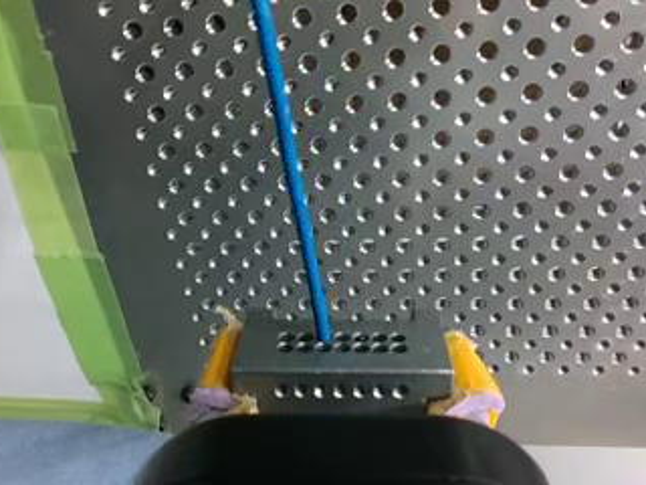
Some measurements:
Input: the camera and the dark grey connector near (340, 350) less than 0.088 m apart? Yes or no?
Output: No.
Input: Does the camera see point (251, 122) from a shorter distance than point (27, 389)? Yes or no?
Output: Yes.
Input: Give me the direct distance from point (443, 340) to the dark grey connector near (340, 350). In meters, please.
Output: About 0.020 m.
